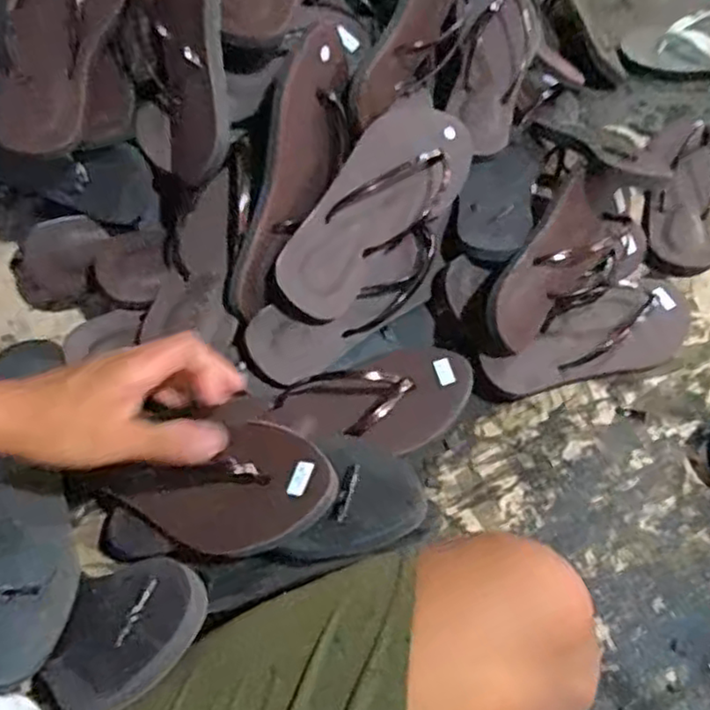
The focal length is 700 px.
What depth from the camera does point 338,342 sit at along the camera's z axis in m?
0.62

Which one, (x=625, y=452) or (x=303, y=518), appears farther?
(x=625, y=452)

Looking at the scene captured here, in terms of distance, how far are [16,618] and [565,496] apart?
0.42 metres

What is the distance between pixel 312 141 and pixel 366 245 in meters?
0.10

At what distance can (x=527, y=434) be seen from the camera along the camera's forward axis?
625 mm

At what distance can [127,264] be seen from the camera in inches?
25.64

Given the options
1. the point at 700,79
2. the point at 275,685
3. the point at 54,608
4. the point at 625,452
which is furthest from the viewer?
the point at 700,79

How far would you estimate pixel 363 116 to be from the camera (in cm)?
64.5

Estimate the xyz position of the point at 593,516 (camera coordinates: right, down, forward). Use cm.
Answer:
(20.2, 13.7, 57.6)

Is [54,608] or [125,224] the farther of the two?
[125,224]

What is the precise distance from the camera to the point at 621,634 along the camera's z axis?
51.8cm

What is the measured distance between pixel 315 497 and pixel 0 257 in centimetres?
49.8

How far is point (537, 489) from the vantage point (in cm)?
58.9

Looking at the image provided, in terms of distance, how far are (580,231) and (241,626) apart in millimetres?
500

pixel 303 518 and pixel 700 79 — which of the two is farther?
pixel 700 79

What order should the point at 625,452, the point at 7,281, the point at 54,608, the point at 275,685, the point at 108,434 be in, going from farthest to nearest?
the point at 7,281 > the point at 625,452 > the point at 54,608 > the point at 108,434 > the point at 275,685

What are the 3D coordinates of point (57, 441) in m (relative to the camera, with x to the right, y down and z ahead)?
(-0.173, 0.051, 0.417)

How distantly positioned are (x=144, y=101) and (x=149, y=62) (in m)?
0.03

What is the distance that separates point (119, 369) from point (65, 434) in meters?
0.05

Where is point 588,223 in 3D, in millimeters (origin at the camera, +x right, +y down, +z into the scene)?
(232, -130, 688)

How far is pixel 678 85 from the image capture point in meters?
0.91

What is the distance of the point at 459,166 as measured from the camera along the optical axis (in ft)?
2.23

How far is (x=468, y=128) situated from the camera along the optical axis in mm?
718
